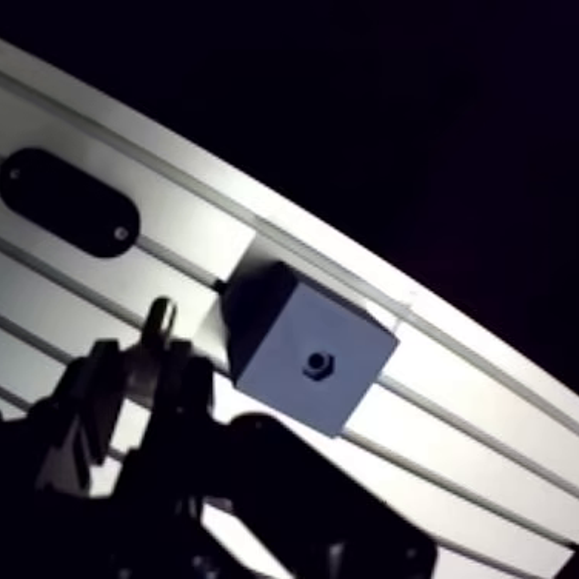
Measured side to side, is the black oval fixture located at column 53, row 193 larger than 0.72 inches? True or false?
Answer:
true
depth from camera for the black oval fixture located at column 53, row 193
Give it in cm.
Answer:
36.2 centimeters
